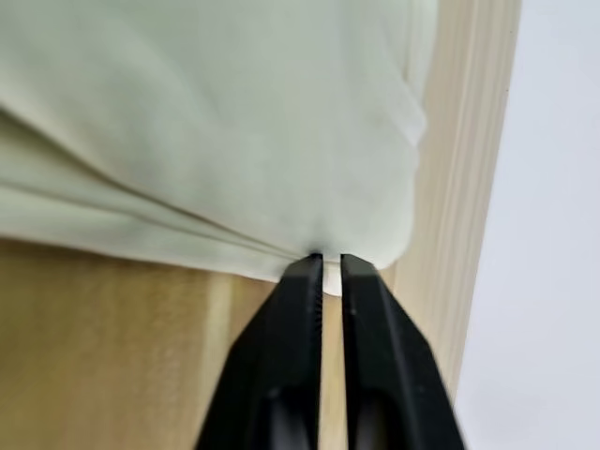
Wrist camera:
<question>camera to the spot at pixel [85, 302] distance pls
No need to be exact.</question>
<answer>~7 cm.</answer>
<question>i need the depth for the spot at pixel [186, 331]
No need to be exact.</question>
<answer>~8 cm.</answer>
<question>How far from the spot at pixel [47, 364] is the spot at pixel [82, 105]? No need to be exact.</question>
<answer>~6 cm.</answer>
